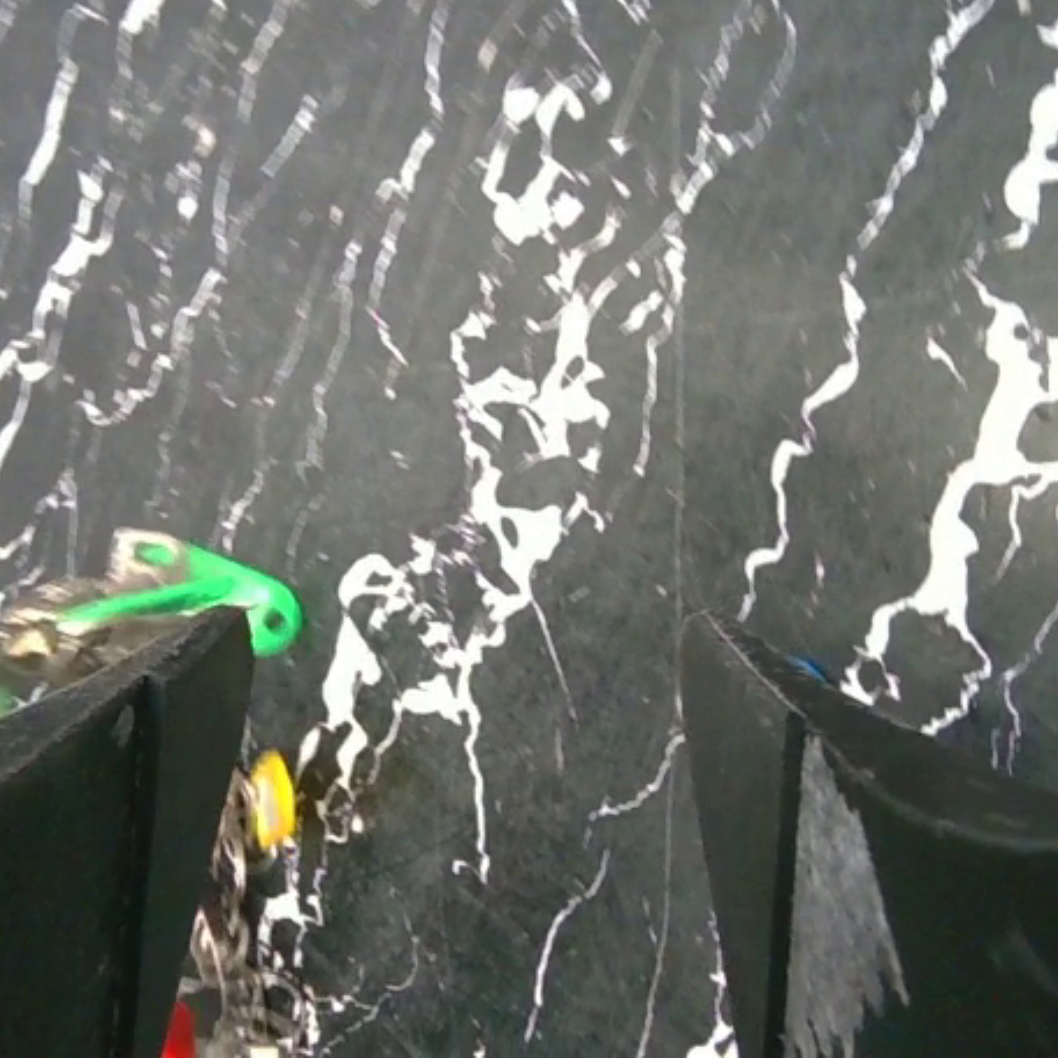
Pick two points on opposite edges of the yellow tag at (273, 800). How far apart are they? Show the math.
True size ≈ 2.8 cm
Opposite edges: (271, 750), (276, 847)
Apparent size = √((276 - 271)² + (847 - 750)²) = 97 px
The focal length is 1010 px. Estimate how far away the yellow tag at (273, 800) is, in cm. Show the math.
Distance from the camera = focal length × true size / apparent size = 1010 × 2.8 / 97 = 29.2 cm
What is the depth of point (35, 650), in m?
0.228
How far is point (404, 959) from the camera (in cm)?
26.8
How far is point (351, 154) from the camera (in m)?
0.294
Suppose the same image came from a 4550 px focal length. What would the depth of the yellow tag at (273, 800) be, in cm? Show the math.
Distance from the camera = focal length × true size / apparent size = 4550 × 2.8 / 97 = 131.3 cm
